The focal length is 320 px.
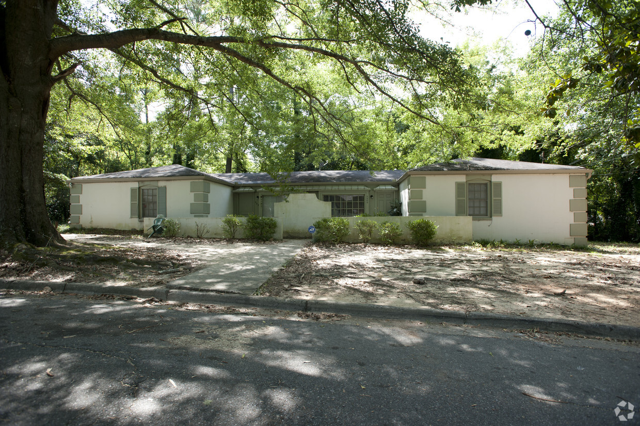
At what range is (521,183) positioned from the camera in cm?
1343

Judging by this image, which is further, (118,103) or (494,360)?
(118,103)

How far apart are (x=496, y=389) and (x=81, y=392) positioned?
313 centimetres

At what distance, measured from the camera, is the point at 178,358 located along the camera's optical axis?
9.75 feet

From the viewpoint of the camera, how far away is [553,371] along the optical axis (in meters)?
2.91

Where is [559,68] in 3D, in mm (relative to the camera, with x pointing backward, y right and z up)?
(-14125, 10422, 6260)

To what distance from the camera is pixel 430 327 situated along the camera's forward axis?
4.09m

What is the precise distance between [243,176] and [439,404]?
1896cm

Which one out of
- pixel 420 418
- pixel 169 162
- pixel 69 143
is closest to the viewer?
pixel 420 418

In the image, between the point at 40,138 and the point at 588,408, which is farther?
the point at 40,138

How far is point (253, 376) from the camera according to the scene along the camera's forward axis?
2672 millimetres

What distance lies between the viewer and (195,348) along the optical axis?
3211mm

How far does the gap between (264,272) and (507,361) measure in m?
4.59

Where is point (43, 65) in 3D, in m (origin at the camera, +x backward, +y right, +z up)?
(-7.56, -6.43, 3.42)

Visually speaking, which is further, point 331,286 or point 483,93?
point 483,93

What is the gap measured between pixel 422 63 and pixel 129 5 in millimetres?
7979

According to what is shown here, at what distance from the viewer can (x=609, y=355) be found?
3.28m

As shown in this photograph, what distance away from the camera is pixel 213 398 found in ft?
7.67

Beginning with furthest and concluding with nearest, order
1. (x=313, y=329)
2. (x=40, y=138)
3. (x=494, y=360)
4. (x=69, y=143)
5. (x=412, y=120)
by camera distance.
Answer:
(x=69, y=143), (x=412, y=120), (x=40, y=138), (x=313, y=329), (x=494, y=360)

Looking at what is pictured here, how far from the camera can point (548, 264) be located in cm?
814

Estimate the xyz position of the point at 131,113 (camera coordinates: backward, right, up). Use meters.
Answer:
(-13.32, -7.71, 4.06)

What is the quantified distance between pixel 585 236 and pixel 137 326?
52.7ft

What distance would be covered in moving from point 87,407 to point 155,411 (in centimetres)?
47
